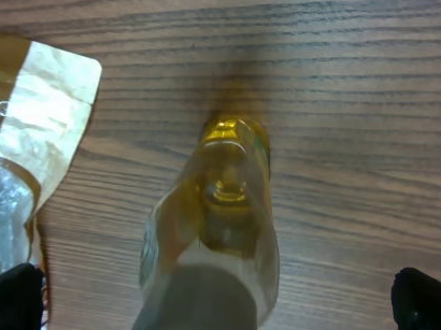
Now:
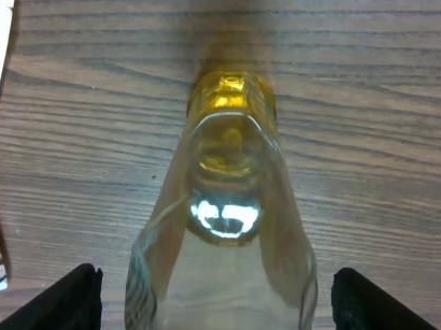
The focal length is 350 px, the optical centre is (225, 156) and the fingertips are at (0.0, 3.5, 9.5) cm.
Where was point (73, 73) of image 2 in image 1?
[129, 152]
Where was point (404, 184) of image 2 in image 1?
[400, 254]
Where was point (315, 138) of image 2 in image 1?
[320, 210]
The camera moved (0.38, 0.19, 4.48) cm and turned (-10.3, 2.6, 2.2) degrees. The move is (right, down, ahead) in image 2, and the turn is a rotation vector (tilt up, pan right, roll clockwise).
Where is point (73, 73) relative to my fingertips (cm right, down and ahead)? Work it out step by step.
Match in image 1: (129, 152)
Lens distortion: small
Without the rotation = (129, 152) rotated by (10.3, -2.6, -2.2) degrees = (108, 92)
Shift in x = 108 - 73 = 35 px
Pixels from centre = 108 - 225 = -117 px
Depth = (focal length · move right - pixels from centre · move ahead) / shift = (350 · 0.38 - (-117) · 4.48) / 35 = (133 - (-524.16)) / 35 = 657.16 / 35 = 18.8 cm
Right of the camera = (x - centre x) · depth / focal length = (73 - 225) · 18.8 / 350 = -8.2 cm
Down from the camera = (y - centre y) · depth / focal length = (73 - 156) · 18.8 / 350 = -4.5 cm
From the fingertips = (right, down, depth) - fingertips = (-8.2, -4.5, 18.8) - (0.0, 3.5, 9.5) = (-8.2, -8.0, 9.3) cm
Between the fingers? no
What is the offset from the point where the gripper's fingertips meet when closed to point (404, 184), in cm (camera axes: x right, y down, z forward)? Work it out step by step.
Match in image 1: (400, 254)
Lens distortion: small
Without the rotation = (400, 254) rotated by (10.3, -2.6, -2.2) degrees = (378, 181)
Shift in x = 378 - 404 = -26 px
Pixels from centre = 378 - 225 = 153 px
Depth = (focal length · move right - pixels from centre · move ahead) / shift = (350 · 0.38 - 153 · 4.48) / (-26) = (133 - 685.44) / (-26) = -552.44 / (-26) = 21.2 cm
Right of the camera = (x - centre x) · depth / focal length = (404 - 225) · 21.2 / 350 = 10.8 cm
Down from the camera = (y - centre y) · depth / focal length = (184 - 156) · 21.2 / 350 = 1.7 cm
From the fingertips = (right, down, depth) - fingertips = (10.8, 1.7, 21.2) - (0.0, 3.5, 9.5) = (10.8, -1.8, 11.7) cm
Between the fingers? no
